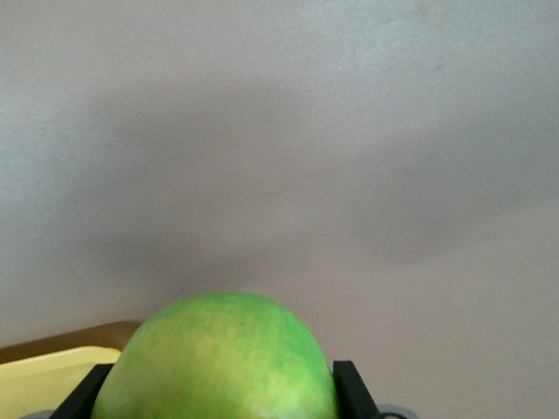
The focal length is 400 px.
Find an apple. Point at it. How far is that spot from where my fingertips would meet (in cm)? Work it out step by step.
Where the fingertips would meet: at (224, 371), depth ≈ 16.4 cm
Apple: at (220, 384), depth ≈ 10.9 cm
Ahead = object depth − fingertip depth = 10.9 − 16.4 = -5.5 cm
Right of the fingertips ≈ 0.2 cm
Down from the fingertips ≈ -1.6 cm
Distance = √(ahead² + right² + down²) = √((-5.5)² + 0.2² + (-1.6)²) = 5.7 cm
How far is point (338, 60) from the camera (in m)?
0.244
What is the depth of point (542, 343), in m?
0.313
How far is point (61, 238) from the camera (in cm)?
29.1
